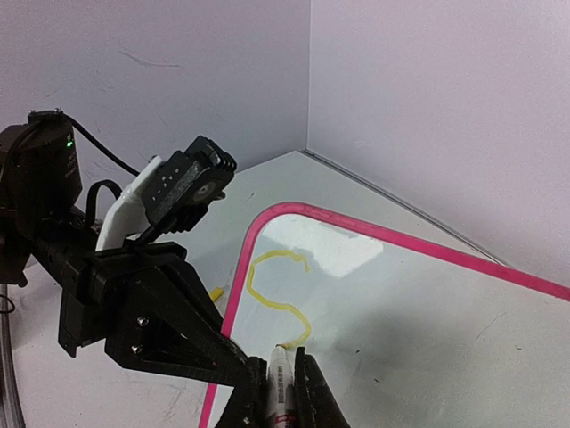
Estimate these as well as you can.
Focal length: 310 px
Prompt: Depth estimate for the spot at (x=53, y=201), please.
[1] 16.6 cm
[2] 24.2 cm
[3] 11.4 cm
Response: 1

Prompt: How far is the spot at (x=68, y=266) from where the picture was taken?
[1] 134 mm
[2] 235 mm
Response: 1

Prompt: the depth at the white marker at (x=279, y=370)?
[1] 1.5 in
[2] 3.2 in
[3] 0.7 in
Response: 2

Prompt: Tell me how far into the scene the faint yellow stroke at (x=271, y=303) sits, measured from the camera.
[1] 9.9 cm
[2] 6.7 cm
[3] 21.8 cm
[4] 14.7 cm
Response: 4

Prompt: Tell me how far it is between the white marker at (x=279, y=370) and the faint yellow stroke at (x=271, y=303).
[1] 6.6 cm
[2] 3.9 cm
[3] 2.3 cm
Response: 1

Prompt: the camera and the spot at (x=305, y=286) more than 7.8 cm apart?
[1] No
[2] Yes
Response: 2

